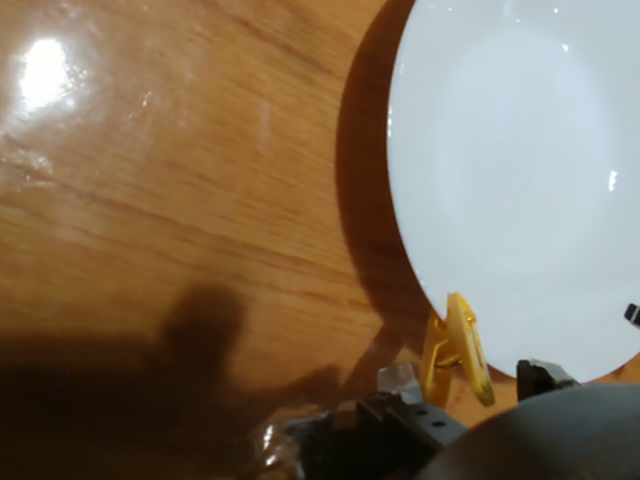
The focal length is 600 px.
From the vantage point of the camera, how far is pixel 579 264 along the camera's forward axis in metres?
0.295

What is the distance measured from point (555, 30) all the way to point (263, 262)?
0.174 metres

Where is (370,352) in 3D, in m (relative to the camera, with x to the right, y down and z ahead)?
(0.021, 0.047, 0.253)

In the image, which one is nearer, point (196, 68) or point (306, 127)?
point (196, 68)

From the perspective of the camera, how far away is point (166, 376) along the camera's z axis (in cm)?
21.4

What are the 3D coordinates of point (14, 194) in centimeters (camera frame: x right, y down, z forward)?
(-9.3, -1.4, 19.1)

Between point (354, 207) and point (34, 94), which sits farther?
point (354, 207)

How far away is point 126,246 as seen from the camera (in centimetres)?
20.7

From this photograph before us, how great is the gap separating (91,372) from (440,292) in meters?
0.126

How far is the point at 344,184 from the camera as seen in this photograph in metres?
0.244

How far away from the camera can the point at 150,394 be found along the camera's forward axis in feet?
0.696

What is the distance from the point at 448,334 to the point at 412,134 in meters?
0.076

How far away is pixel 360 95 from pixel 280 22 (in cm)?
4.2

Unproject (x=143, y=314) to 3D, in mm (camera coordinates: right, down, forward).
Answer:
(-60, 25, 210)

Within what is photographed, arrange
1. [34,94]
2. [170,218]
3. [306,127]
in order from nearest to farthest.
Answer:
1. [34,94]
2. [170,218]
3. [306,127]

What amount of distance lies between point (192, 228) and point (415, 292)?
102 millimetres

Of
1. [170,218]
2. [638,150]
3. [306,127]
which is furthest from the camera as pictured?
[638,150]

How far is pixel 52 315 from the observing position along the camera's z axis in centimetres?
19.8

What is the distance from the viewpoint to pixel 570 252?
294mm

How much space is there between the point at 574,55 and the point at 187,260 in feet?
0.676

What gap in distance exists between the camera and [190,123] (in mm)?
215

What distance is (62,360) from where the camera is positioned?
199mm
